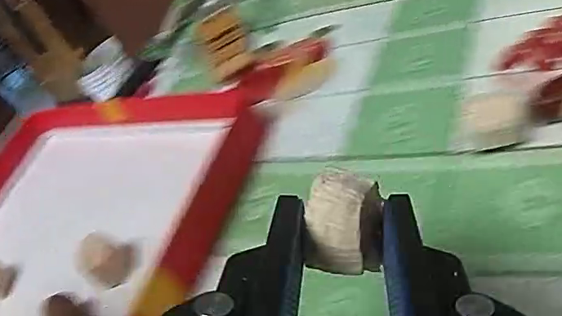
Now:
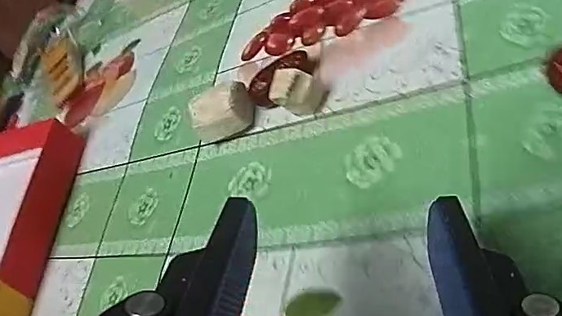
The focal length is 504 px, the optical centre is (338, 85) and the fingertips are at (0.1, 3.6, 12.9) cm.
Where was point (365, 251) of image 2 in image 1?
out of view
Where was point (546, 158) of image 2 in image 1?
out of view
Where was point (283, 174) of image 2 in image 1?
out of view
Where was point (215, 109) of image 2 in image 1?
[496, 117]
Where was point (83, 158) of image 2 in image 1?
[265, 143]
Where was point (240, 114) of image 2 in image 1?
[517, 126]
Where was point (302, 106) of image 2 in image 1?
out of view
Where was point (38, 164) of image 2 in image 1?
[225, 140]
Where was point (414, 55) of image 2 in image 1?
out of view
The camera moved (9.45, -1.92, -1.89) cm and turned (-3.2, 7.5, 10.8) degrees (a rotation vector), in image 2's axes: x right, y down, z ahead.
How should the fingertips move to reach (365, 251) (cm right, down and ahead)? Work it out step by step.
Match in image 1: out of view, so can't triangulate
Depth by eye ≈ 16.3 cm
Right of the camera ≈ 0.9 cm
Down from the camera ≈ 5.6 cm
Offset = (right, down, depth) - fingertips = (0.9, 5.6, 16.3) - (0.1, 3.6, 12.9) = (0.8, 2.0, 3.4) cm
Between the fingers? no
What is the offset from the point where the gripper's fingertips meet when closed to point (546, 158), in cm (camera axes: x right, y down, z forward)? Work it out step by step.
Match in image 1: out of view, so can't triangulate
Depth by eye ≈ 15.2 cm
Right of the camera ≈ 6.7 cm
Down from the camera ≈ 2.4 cm
Offset = (right, down, depth) - fingertips = (6.7, 2.4, 15.2) - (0.1, 3.6, 12.9) = (6.6, -1.2, 2.3) cm
Between the fingers? no
